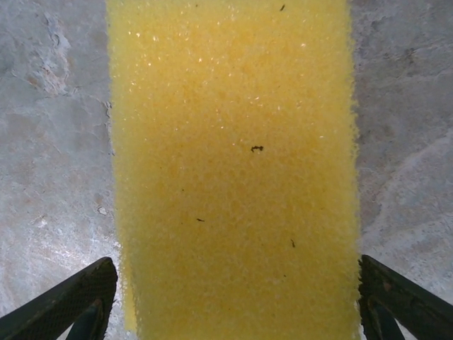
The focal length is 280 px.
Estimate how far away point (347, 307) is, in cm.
8.0
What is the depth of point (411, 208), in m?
0.121
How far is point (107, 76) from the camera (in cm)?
11.9
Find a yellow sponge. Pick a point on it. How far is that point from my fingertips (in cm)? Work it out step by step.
Where the fingertips would meet: at (235, 271), depth ≈ 9.5 cm
Yellow sponge: at (233, 131), depth ≈ 7.5 cm
Forward = object depth − fingertip depth = 7.5 − 9.5 = -2.0 cm
Right of the fingertips ≈ -0.1 cm
Down from the fingertips ≈ -4.5 cm
Distance = √(forward² + right² + down²) = √((-2.0)² + (-0.1)² + (-4.5)²) = 4.9 cm
